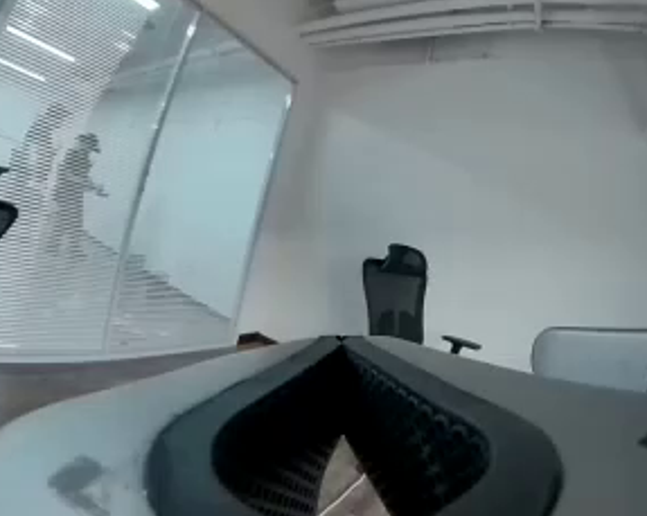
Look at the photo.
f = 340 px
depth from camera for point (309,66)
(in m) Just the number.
2.78

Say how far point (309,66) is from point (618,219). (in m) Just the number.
2.77

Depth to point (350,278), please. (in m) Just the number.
2.71

